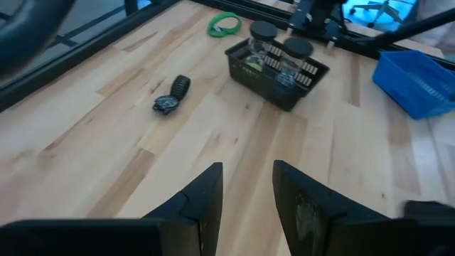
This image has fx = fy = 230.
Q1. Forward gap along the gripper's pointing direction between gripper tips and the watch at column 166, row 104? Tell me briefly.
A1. 23.9 cm.

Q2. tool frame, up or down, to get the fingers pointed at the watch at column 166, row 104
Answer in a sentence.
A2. You'd move down.

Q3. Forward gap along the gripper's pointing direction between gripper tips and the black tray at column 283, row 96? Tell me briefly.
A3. 27.3 cm.

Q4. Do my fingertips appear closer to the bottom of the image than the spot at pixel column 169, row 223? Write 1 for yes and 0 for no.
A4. 0.

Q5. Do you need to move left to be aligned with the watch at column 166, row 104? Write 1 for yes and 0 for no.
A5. 1

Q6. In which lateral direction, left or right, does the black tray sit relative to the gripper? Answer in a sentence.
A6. The answer is right.

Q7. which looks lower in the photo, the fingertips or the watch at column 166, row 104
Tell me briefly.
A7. In the photo, the fingertips appear lower than the watch at column 166, row 104.

